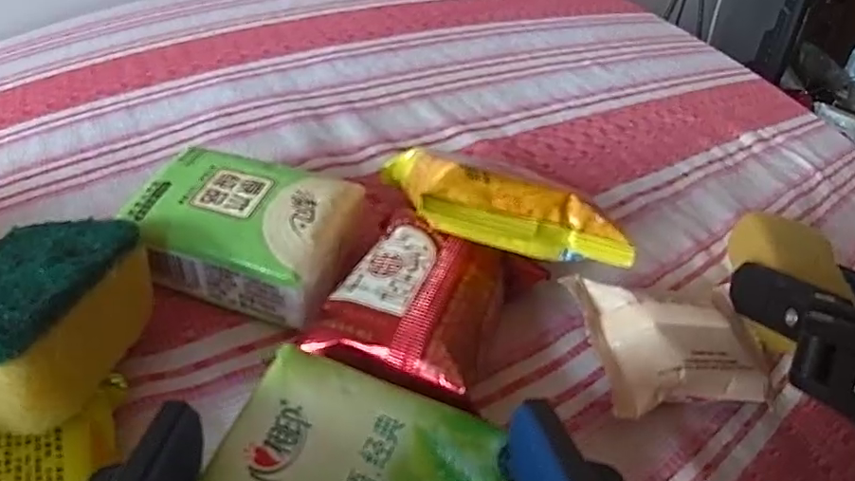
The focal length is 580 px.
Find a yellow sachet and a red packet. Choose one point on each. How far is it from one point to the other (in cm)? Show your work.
Yellow sachet: at (520, 216), depth ≈ 14.5 cm
Red packet: at (409, 319), depth ≈ 14.3 cm
Difference across the image ≈ 3.9 cm
Depth difference = 14.5 - 14.3 = 0.2 cm
Distance = √(difference across the image² + depth difference²) = √(3.9² + 0.2²) = 3.9 cm
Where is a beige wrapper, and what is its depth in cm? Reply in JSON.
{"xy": [657, 349], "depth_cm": 14.2}
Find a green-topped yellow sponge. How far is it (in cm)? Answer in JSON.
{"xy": [30, 323], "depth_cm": 10.5}
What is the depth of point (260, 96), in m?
0.264
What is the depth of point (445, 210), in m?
0.141
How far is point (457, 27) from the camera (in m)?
0.344
